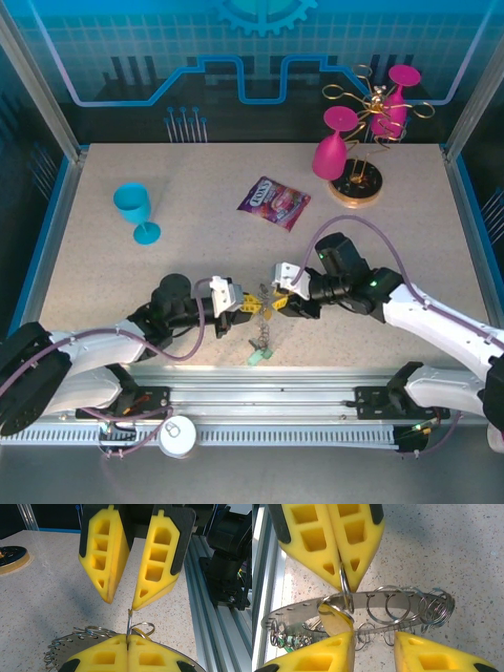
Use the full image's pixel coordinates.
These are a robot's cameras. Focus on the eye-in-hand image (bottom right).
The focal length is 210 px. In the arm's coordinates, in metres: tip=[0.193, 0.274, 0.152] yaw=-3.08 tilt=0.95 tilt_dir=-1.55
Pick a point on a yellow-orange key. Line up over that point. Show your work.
Yellow-orange key: pixel (332, 619)
Going straight down, the gripper lands at: (367, 660)
Offset right in the picture ≈ -0.021 m
Offset up in the picture ≈ 0.014 m
Picture right, in the arm's axes = (cos(yaw), sin(yaw)) = (cos(-3.08), sin(-3.08)) = (-0.998, -0.062)
Picture up, in the arm's axes = (-sin(yaw), cos(yaw)) = (0.062, -0.998)
Move = offset right * picture right + offset up * picture up = -0.021 * (-0.998, -0.062) + 0.014 * (0.062, -0.998) = (0.022, -0.013) m
Target = tip + move = (0.193, 0.274) + (0.022, -0.013) = (0.215, 0.261) m
Length of the move = sqrt(0.022^2 + (-0.013)^2) = 0.026 m
Already lined up (within 0.02 m)? 0.026 >= 0.02, so no
